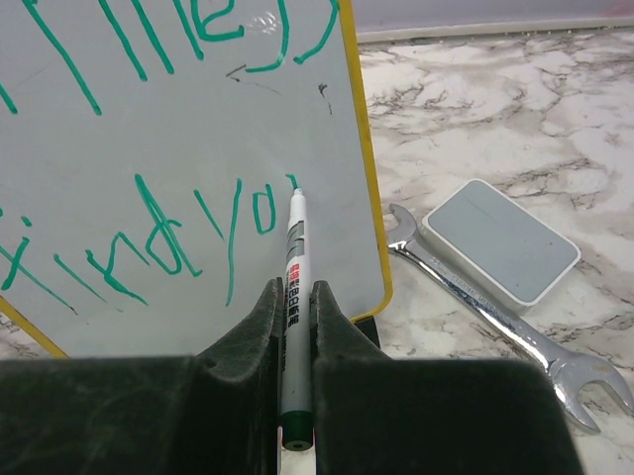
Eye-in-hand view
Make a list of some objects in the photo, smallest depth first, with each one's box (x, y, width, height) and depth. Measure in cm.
whiteboard with yellow edge: [0, 0, 391, 357], 17.6 cm
silver wrench: [387, 204, 247, 228], 26.0 cm
white rectangular box: [422, 179, 159, 135], 29.4 cm

